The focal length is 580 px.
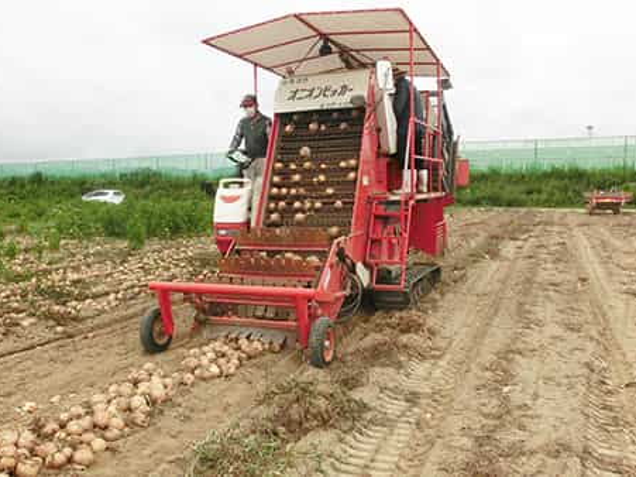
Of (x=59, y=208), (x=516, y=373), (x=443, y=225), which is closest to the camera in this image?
(x=516, y=373)

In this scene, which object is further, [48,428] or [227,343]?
[227,343]

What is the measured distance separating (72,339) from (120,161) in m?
47.5

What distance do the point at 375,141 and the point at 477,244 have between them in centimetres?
685

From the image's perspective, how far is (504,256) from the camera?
38.1 feet

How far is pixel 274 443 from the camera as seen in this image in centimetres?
346

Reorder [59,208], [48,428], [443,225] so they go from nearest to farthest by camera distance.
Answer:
[48,428] → [443,225] → [59,208]

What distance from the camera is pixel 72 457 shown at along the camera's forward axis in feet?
10.9

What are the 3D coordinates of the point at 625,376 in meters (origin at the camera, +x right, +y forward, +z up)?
(2.51, 4.95, -1.13)

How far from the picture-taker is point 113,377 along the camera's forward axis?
4.77 metres

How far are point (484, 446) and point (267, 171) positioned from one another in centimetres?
428

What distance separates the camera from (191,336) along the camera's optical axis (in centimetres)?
570

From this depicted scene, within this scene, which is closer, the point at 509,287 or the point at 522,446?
the point at 522,446

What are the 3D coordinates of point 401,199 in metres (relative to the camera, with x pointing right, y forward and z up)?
(0.91, 6.50, 0.43)

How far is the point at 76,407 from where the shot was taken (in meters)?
3.82

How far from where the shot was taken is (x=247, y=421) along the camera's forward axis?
151 inches

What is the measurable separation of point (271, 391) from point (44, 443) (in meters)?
1.55

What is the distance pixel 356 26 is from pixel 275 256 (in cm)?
269

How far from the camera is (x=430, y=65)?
28.3 ft

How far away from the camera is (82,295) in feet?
25.2

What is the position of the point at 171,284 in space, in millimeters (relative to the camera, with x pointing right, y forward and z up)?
(-1336, 5215, -417)

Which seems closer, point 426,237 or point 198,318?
point 198,318

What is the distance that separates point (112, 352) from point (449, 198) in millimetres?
6113
